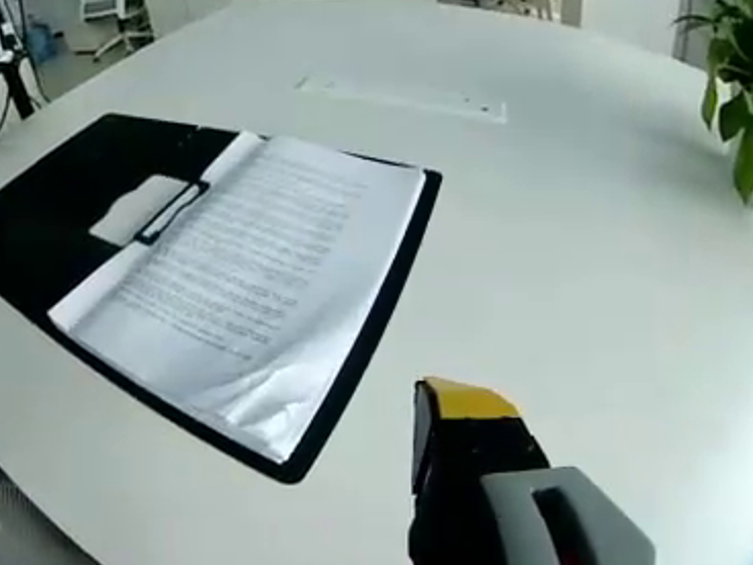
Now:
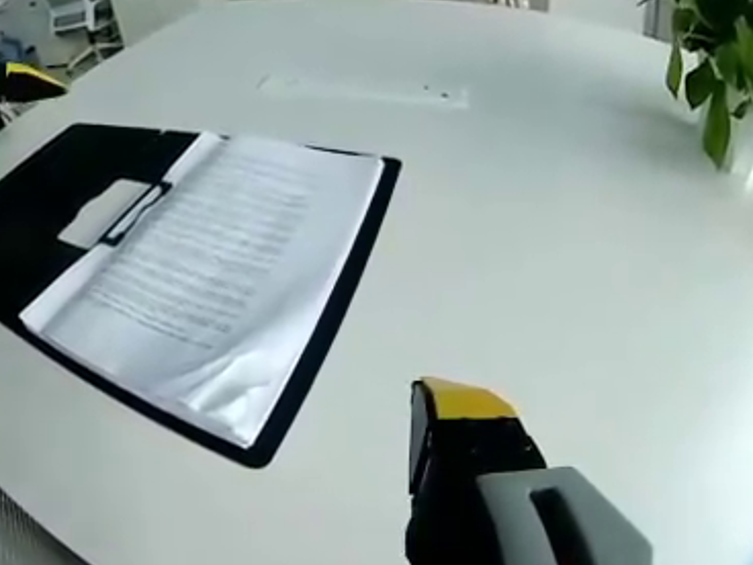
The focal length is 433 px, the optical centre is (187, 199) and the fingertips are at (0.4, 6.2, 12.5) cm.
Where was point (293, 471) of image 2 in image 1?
[328, 489]
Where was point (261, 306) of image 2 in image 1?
[301, 318]
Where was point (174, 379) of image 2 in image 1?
[211, 390]
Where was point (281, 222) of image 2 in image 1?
[322, 231]
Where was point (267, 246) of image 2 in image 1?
[307, 256]
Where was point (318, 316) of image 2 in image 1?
[357, 331]
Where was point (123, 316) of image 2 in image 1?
[158, 320]
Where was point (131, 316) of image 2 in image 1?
[166, 320]
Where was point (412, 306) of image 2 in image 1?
[449, 325]
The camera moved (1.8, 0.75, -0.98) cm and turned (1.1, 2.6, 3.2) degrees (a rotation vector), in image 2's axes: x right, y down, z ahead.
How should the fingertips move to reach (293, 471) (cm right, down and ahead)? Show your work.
In image 1: (328, 489)
Lens distortion: too large to triangulate
Depth by eye ≈ 19.8 cm
Right of the camera ≈ 5.8 cm
Down from the camera ≈ 15.0 cm
Offset = (right, down, depth) - fingertips = (5.8, 15.0, 19.8) - (0.4, 6.2, 12.5) = (5.4, 8.8, 7.3) cm
Would the fingertips close on that exact spot? no
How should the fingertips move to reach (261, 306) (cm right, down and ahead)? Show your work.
In image 1: (301, 318)
Lens distortion: too large to triangulate
Depth by eye ≈ 28.7 cm
Right of the camera ≈ 5.1 cm
Down from the camera ≈ 7.4 cm
Offset = (right, down, depth) - fingertips = (5.1, 7.4, 28.7) - (0.4, 6.2, 12.5) = (4.7, 1.2, 16.2) cm
Would the fingertips close on that exact spot? no
